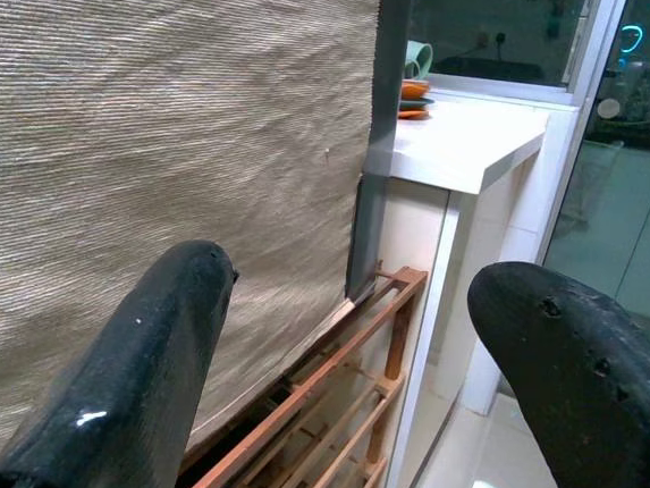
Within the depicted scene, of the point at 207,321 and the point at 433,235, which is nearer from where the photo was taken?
the point at 207,321

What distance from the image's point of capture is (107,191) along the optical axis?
193 millimetres

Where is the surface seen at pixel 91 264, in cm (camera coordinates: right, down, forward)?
(-10.1, 0.9, 19.7)

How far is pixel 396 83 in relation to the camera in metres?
0.409

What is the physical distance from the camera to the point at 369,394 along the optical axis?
2.135 feet

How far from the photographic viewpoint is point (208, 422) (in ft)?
0.971

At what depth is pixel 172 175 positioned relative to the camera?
0.718ft

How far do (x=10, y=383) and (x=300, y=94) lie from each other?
0.212 meters

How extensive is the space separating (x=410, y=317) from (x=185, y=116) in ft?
1.569

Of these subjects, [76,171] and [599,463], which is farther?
[76,171]

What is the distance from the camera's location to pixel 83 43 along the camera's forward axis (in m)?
0.170

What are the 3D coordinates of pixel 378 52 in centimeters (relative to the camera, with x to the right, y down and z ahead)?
(4.2, -15.2, 36.4)

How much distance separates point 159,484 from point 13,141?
147mm

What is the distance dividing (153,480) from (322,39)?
0.927ft

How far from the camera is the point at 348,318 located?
1.620 ft

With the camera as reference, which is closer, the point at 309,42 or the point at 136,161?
the point at 136,161

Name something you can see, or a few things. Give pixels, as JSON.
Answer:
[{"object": "white ledge", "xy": [469, 148]}]

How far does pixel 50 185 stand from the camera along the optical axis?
0.571 feet
